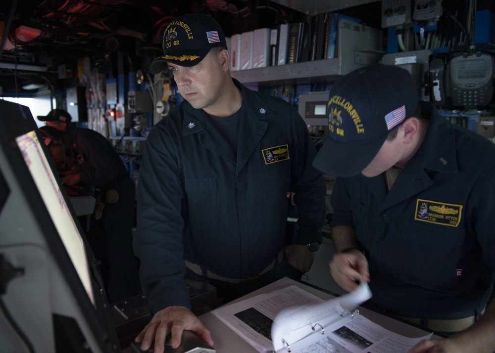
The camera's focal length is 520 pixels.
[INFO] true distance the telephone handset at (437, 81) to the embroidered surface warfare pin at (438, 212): 1.20 metres
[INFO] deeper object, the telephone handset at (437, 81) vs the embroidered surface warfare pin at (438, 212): The telephone handset
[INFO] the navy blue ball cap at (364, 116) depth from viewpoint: 1.05 metres
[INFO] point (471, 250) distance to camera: 1.15 metres
